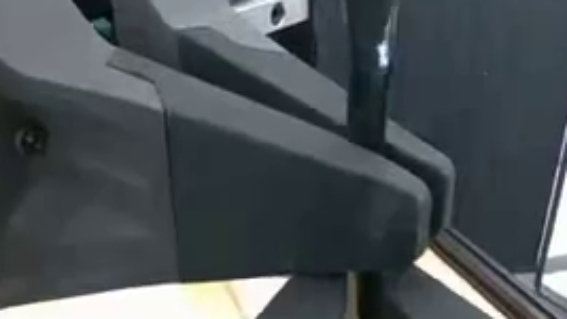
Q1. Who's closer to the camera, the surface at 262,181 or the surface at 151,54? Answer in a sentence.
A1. From the camera's viewpoint, the closer of the surface at 262,181 and the surface at 151,54 is the surface at 262,181.

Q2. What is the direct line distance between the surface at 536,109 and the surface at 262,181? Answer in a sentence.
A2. Going straight from the surface at 536,109 to the surface at 262,181 covers 180.9 cm.

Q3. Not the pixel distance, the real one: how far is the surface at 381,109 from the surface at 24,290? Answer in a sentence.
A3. As the crow flies, the surface at 381,109 to the surface at 24,290 is 6.8 cm.

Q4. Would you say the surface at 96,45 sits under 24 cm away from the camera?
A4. Yes.

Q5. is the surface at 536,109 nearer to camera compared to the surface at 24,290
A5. No.

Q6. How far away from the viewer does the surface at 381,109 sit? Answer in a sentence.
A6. The surface at 381,109 sits 9.4 cm from the camera.

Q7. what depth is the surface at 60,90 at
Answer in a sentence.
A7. In camera coordinates, the surface at 60,90 has a depth of 9.8 cm.

